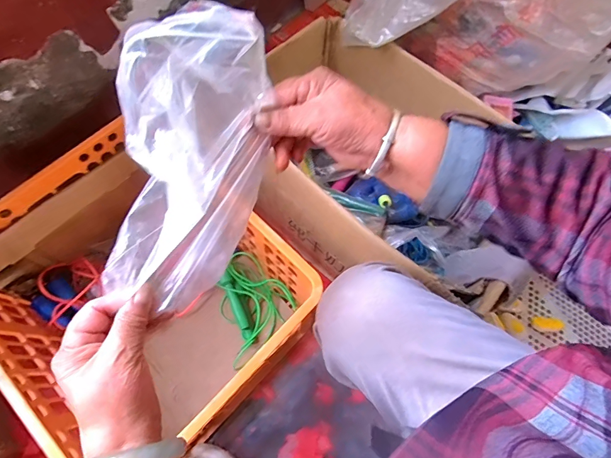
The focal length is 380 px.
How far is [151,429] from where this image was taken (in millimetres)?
272

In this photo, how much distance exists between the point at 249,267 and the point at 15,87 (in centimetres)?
54.5

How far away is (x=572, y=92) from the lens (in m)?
0.950

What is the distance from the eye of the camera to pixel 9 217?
60.4 cm

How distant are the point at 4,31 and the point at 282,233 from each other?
611mm

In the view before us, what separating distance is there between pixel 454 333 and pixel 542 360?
98 mm

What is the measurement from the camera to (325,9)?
46.93 inches

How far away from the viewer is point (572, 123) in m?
0.867

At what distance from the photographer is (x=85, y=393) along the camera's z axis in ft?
0.827

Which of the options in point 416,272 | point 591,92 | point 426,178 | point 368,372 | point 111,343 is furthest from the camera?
point 591,92

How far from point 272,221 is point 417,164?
1.901ft

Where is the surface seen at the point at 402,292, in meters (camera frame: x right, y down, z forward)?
(0.097, 0.064, 0.379)

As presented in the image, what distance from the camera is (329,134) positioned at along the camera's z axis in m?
0.293

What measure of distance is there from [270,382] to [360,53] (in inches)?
27.45

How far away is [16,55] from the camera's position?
0.648m

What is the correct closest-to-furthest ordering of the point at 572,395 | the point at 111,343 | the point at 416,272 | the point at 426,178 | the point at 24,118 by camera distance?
1. the point at 572,395
2. the point at 111,343
3. the point at 426,178
4. the point at 416,272
5. the point at 24,118

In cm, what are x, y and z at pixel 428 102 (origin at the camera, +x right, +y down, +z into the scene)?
(24.1, -24.8, 73.7)

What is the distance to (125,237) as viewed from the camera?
11.12 inches

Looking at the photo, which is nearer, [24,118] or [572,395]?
[572,395]

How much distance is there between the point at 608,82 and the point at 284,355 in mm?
934

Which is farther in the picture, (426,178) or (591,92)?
(591,92)

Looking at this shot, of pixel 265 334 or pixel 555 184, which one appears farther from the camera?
pixel 265 334

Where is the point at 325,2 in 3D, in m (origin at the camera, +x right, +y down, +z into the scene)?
(0.063, -0.710, 1.174)
